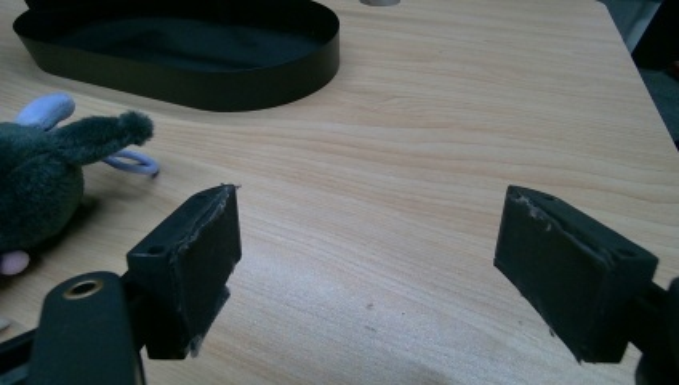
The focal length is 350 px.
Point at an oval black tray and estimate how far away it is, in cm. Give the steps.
Pixel: (215, 55)
Opposite edges: (32, 55), (338, 55)
Span in the image = 338 - 32 = 306 px
Physical span: about 24.8 cm
Depth = focal length * physical span / span in the image = 350 * 24.8 / 306 = 28.4 cm
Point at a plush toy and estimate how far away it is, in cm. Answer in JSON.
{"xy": [45, 154], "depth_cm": 13.9}
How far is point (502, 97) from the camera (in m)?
0.25
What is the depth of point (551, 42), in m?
0.32
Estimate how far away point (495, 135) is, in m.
0.22
